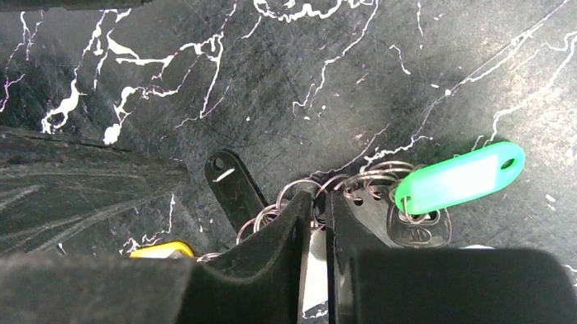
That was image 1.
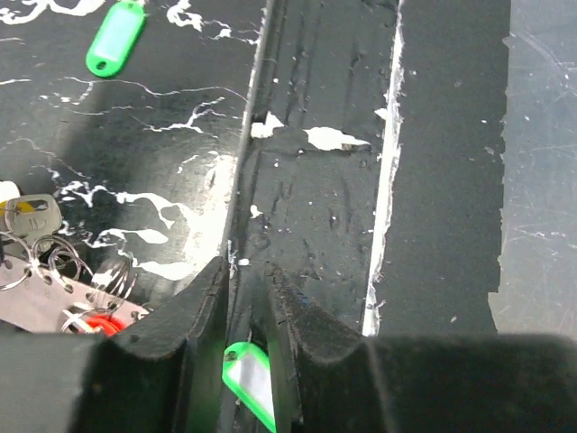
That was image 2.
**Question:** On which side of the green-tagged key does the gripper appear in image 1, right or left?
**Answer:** left

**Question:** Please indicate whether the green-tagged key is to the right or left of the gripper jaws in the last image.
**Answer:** left

